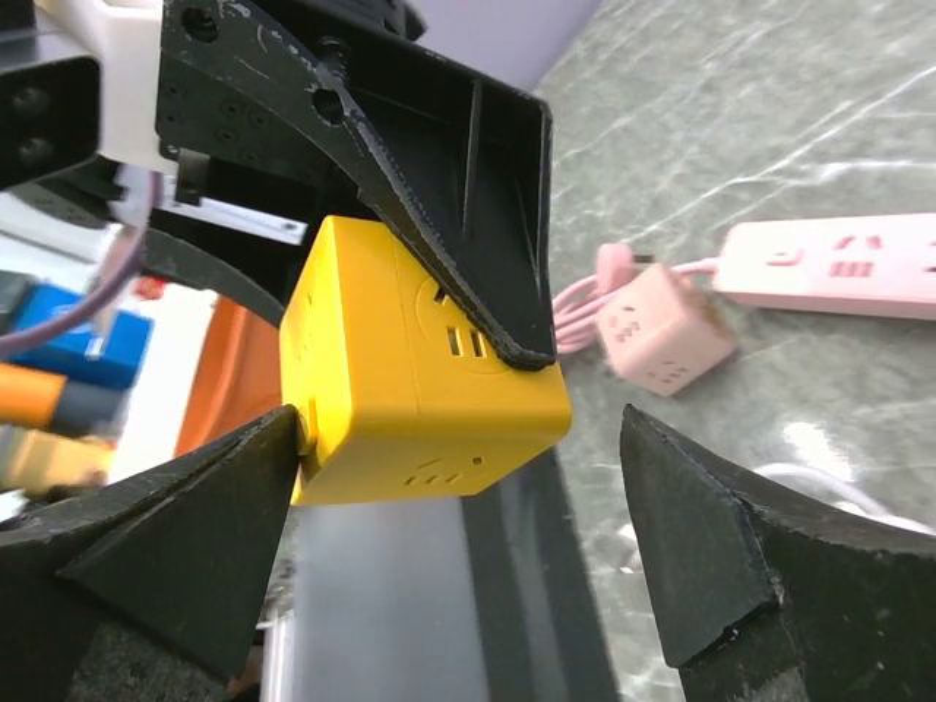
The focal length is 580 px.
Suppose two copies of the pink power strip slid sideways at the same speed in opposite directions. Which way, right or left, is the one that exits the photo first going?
Right.

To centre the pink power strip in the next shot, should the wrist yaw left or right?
Right.

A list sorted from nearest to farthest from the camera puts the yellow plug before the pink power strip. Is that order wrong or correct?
Correct.

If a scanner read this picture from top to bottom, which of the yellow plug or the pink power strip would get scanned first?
The pink power strip.

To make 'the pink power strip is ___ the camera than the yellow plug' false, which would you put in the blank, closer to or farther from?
Closer to.

